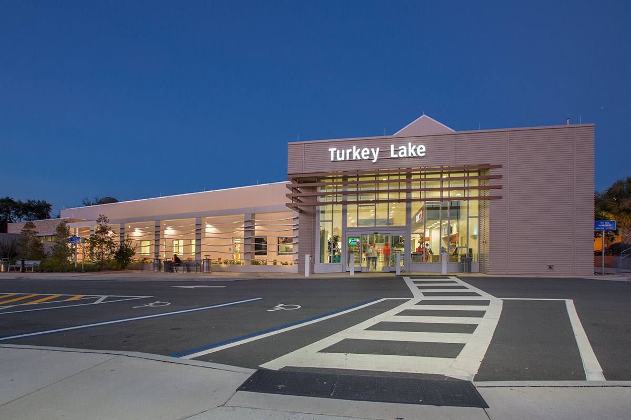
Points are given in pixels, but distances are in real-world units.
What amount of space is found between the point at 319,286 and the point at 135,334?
9.38 metres

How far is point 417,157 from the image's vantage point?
2222 cm

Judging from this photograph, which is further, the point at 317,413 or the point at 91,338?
the point at 91,338

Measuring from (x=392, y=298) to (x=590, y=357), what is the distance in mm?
6472

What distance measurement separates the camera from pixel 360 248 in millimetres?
23500

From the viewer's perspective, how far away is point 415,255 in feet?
74.4

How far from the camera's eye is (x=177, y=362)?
17.4 ft

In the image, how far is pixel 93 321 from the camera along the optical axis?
8.97m

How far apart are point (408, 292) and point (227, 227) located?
19.0 m

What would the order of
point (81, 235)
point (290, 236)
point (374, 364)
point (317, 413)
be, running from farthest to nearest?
1. point (81, 235)
2. point (290, 236)
3. point (374, 364)
4. point (317, 413)

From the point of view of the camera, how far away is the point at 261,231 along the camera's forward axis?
27.4 m

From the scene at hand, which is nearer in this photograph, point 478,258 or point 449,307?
point 449,307

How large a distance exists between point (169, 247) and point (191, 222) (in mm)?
3390

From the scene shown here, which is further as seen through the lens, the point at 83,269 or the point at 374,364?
the point at 83,269

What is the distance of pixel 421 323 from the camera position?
8.01m

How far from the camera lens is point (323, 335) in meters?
7.11

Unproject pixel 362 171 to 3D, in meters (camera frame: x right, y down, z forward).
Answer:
(2.78, -2.29, 22.95)

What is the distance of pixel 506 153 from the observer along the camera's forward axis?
838 inches

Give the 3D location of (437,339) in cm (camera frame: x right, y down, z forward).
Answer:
(212, 224, 666)

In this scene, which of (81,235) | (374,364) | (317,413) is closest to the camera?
(317,413)

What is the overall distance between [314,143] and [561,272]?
50.4 ft

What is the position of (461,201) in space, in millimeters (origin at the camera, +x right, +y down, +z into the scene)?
(8585, -526, 22594)

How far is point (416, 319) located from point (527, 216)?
15505 mm
